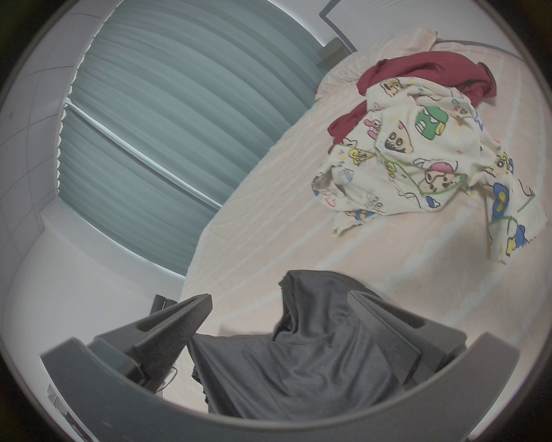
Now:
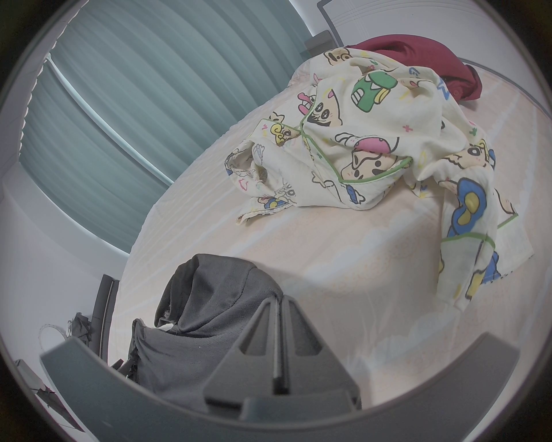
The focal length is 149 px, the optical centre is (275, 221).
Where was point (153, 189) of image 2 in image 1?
[200, 213]
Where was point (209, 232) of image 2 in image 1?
[296, 246]
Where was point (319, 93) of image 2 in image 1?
[385, 121]
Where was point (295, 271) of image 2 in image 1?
[397, 264]
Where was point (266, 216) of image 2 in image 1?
[358, 226]
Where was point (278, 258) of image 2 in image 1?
[380, 257]
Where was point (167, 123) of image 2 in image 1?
[208, 152]
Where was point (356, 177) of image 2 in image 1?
[432, 189]
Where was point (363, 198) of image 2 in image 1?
[439, 204]
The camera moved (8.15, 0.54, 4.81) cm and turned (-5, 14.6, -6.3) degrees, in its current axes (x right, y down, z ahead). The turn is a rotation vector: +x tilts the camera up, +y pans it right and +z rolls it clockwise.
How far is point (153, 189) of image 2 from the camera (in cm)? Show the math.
Match in image 1: (200, 213)
Lens distortion: too large to triangulate
Depth ≈ 124.8 cm
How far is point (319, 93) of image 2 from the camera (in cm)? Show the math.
Match in image 1: (385, 121)
Lens distortion: too large to triangulate
Depth ≈ 13.8 cm
